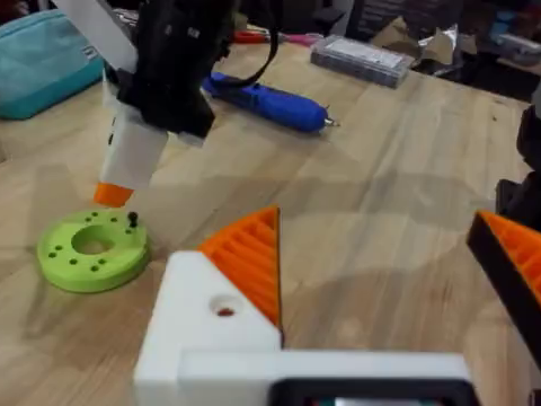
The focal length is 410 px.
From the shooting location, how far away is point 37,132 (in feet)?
1.689

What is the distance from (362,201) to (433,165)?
0.165m

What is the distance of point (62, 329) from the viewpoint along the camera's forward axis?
12.06 inches

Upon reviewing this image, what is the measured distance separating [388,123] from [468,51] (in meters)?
1.496

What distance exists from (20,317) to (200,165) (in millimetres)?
256

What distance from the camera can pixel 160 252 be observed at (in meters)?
0.382

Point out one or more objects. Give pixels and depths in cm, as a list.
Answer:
- disc (95, 248): 37.2 cm

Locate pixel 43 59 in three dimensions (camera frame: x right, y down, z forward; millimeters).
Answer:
(-301, -190, 553)

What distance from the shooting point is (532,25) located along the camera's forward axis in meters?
1.834

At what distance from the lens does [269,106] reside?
0.599 meters

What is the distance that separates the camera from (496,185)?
0.562 meters

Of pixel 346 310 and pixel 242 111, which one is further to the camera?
pixel 242 111

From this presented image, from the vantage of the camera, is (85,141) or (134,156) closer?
(134,156)

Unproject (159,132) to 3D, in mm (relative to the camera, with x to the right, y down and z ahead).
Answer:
(-84, -54, 315)

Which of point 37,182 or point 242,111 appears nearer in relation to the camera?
point 37,182

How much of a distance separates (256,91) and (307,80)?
0.206 m

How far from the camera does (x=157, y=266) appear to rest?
14.44 inches

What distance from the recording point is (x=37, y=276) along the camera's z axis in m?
0.342
